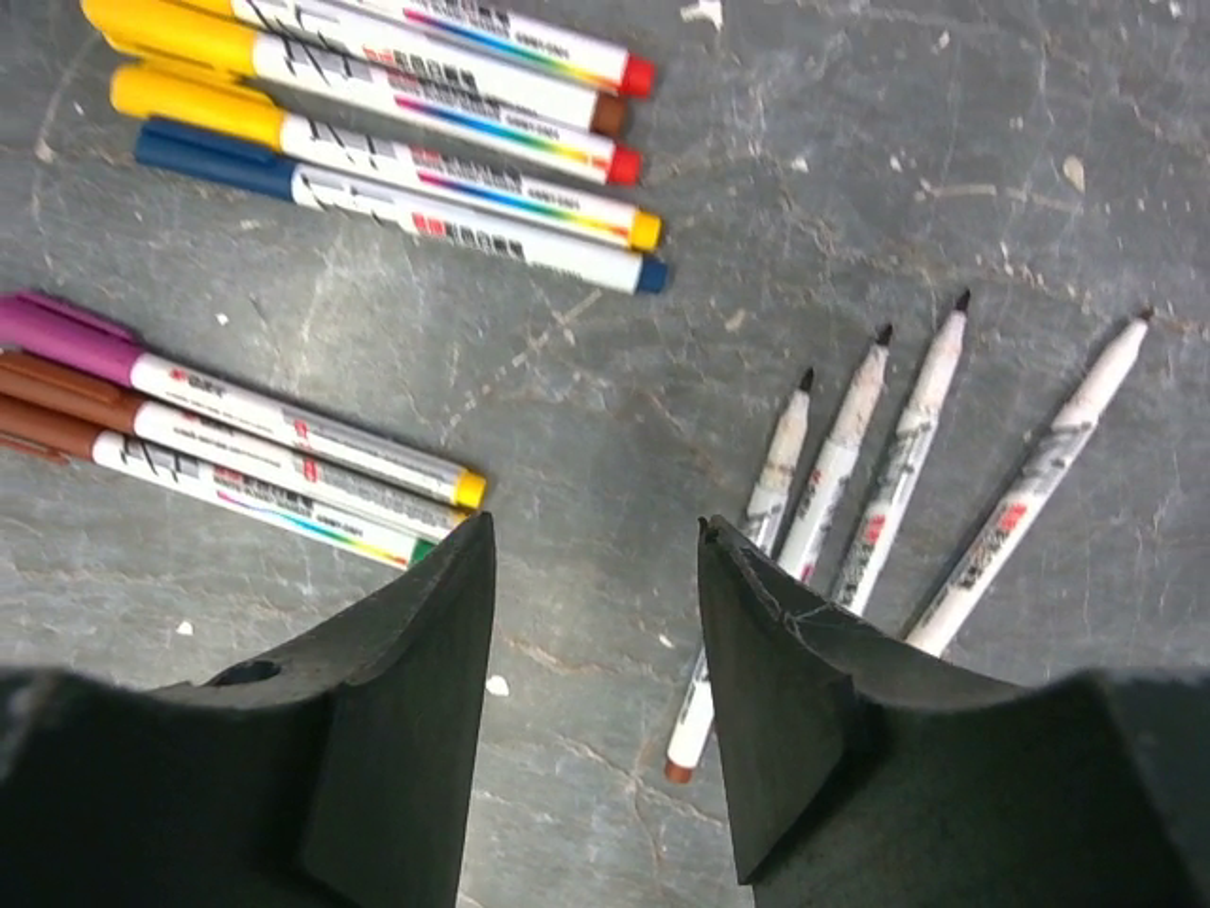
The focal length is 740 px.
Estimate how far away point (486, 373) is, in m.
0.211
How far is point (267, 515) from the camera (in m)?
0.209
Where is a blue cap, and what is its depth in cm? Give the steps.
Position in the image: (186, 150)
Edge pixels: (139, 137), (291, 175)
Apparent span = √((291 - 139)² + (175 - 137)²) = 157 px
Real span ≈ 3.8 cm
Depth = focal length · real span / apparent span = 740 · 3.8 / 157 = 17.9 cm
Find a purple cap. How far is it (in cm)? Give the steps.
Position in the image: (44, 326)
Edge pixels: (59, 362), (77, 308)
Apparent span = √((77 - 59)² + (362 - 308)²) = 57 px
Real span ≈ 1.6 cm
Depth = focal length · real span / apparent span = 740 · 1.6 / 57 = 20.8 cm
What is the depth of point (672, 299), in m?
0.208
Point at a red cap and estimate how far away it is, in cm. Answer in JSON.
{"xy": [628, 161], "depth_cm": 19.0}
